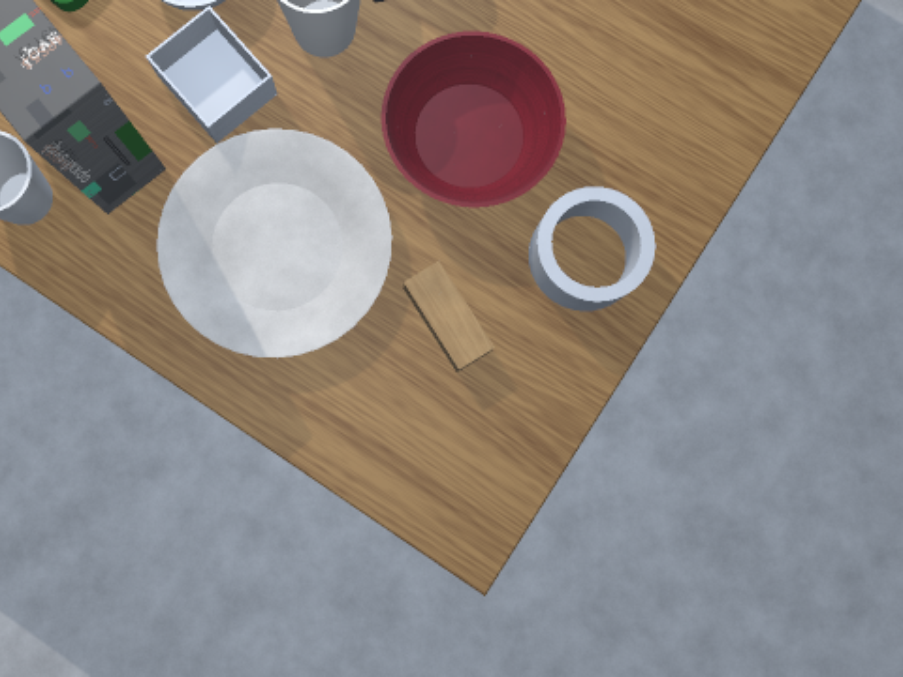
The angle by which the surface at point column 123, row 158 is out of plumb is 0°.
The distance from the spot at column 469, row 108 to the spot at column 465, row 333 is 21.3 cm.
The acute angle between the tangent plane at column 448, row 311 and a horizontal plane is 0°.
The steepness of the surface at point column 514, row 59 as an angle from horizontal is 61°.
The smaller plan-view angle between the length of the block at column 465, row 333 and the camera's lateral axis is 58°.
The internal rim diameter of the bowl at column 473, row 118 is 15.2 cm.
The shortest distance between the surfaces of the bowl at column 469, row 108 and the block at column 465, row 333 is 5.0 cm.
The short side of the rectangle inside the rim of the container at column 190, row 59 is 6.8 cm.
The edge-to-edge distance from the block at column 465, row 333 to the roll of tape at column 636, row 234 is 6.8 cm.
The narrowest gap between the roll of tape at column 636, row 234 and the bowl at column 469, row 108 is 2.2 cm.
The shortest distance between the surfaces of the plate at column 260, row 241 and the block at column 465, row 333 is 1.6 cm.
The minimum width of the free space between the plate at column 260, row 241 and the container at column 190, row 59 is 1.1 cm.
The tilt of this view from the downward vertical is 9°.
